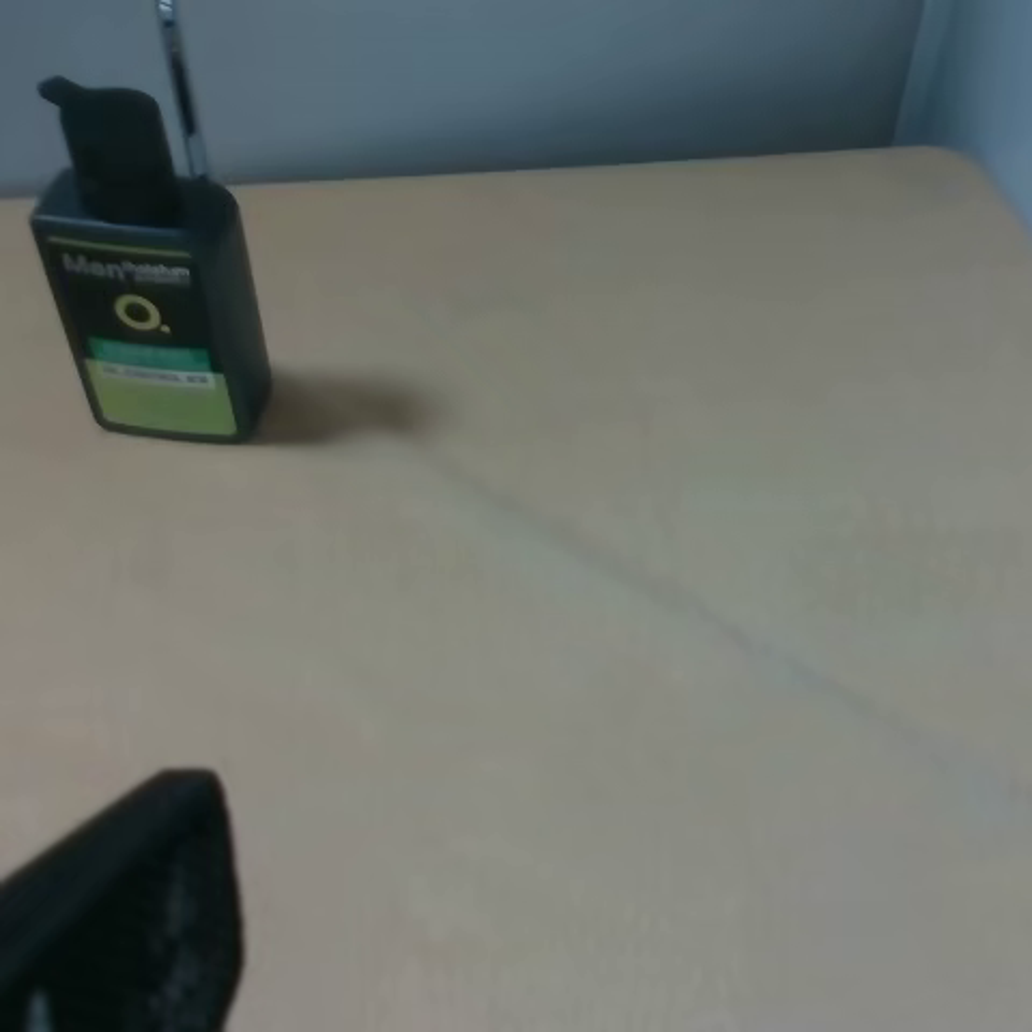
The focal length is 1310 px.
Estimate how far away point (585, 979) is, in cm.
38.8
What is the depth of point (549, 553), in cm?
50.3
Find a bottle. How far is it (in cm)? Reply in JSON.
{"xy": [140, 246], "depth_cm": 45.9}
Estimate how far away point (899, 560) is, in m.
0.520
